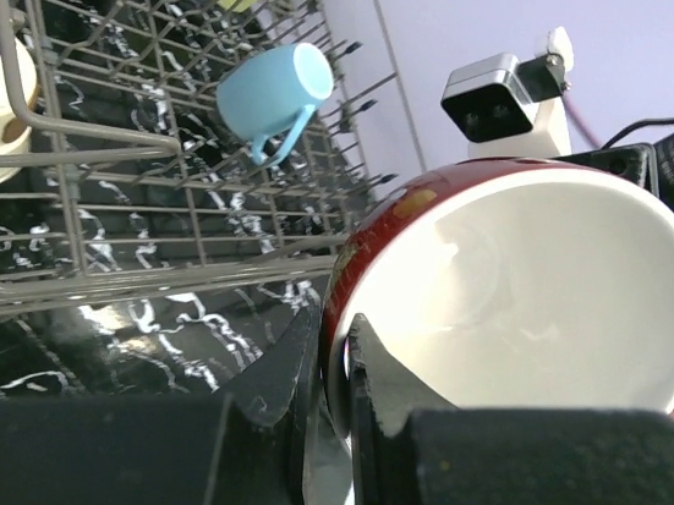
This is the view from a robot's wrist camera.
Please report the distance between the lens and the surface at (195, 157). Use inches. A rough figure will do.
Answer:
It's 20 in away.
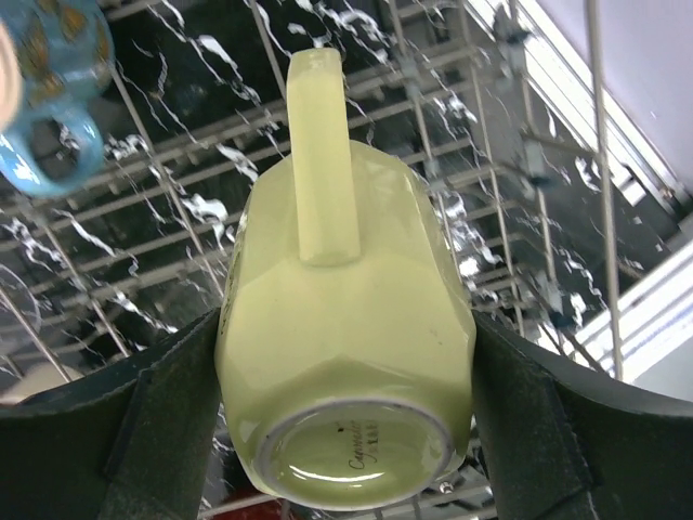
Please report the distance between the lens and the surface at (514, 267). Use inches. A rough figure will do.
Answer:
It's 15 in away.
